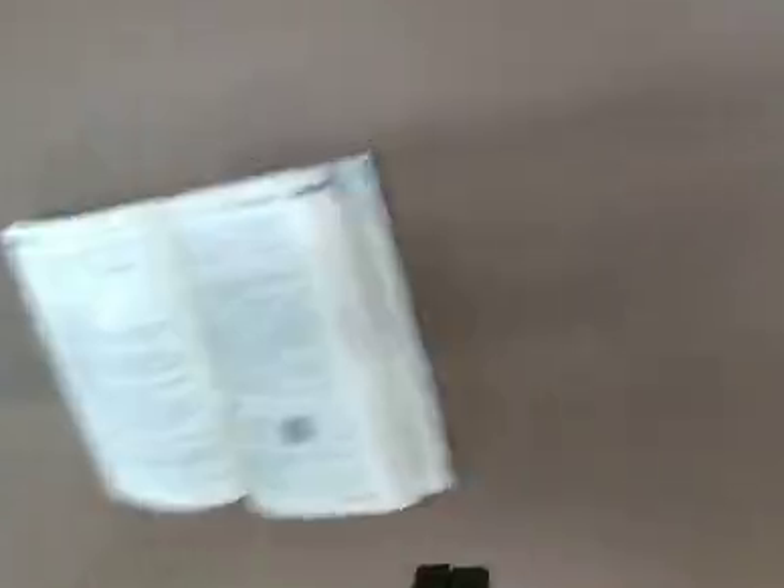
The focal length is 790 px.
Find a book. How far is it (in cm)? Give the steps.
Location: (229, 336)
Edges: (194, 192), (257, 511)
Size in the image = √((257 − 194)² + (511 − 192)²) = 325 px
Physical size ≈ 24.5 cm
Distance = focal length × physical size ÷ size in the image = 790 × 24.5 ÷ 325 = 59.6 cm
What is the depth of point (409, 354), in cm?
52.8
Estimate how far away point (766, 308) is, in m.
0.44
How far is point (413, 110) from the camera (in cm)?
47.3
